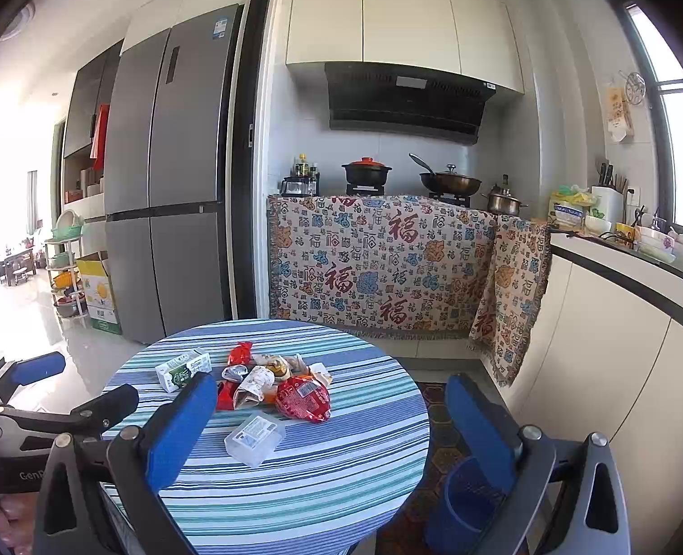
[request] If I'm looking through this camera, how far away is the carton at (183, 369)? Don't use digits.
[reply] four hundred fifty-nine millimetres
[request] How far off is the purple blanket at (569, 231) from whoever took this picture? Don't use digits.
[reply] not in view
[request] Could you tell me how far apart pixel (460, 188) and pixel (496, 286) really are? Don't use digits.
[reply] five hundred fifteen millimetres
